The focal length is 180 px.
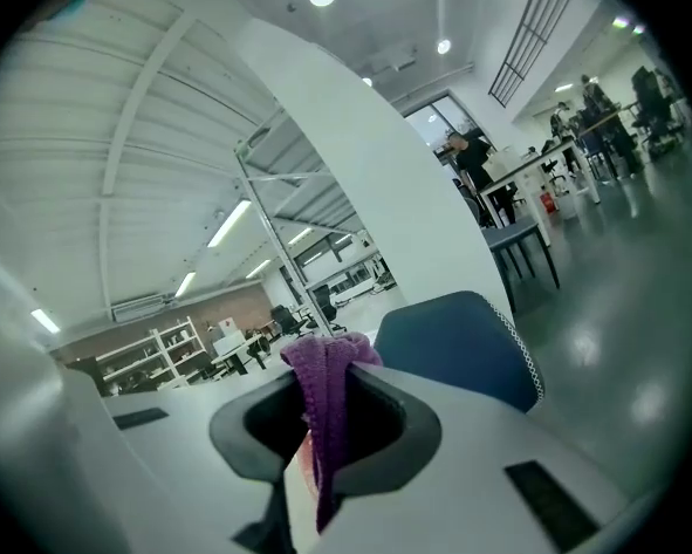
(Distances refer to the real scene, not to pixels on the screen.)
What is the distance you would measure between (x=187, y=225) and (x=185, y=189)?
33.81 inches

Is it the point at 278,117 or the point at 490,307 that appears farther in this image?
the point at 278,117

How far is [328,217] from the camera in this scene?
55.33 inches

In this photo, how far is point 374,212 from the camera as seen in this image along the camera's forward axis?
0.45 m

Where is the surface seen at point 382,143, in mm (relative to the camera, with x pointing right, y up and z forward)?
(99, 347, 397)

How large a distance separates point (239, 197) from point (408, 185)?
308.6 centimetres

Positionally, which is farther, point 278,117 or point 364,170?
point 278,117

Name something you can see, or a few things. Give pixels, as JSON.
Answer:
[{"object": "cloth", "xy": [327, 417]}]

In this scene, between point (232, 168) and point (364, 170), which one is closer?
point (364, 170)

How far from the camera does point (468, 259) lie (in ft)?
1.29

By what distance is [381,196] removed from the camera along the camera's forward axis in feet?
1.43

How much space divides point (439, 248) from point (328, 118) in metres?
0.49

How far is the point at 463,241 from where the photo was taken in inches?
15.35

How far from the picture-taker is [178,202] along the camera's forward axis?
69.67 inches

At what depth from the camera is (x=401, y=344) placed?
0.43 metres

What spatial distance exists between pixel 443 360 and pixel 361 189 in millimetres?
460

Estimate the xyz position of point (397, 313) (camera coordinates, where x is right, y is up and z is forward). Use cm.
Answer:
(14.4, -10.1, 48.5)

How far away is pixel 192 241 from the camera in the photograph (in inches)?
107.44
